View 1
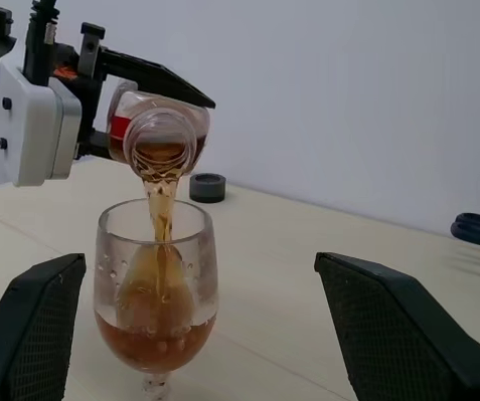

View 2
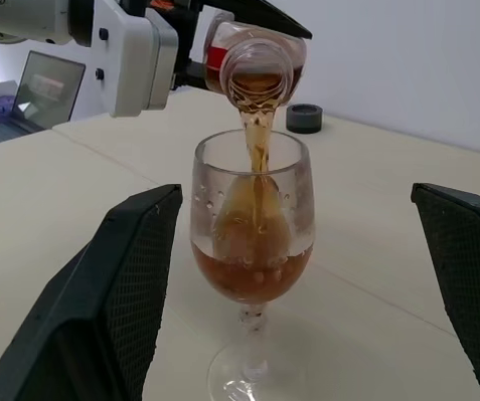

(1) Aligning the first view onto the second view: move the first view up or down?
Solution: up
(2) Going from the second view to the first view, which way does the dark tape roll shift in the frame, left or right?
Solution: left
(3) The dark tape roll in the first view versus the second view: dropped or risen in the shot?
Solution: dropped
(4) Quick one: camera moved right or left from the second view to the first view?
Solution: right
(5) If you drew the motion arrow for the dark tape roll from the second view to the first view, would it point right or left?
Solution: left
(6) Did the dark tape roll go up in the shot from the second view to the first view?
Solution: no
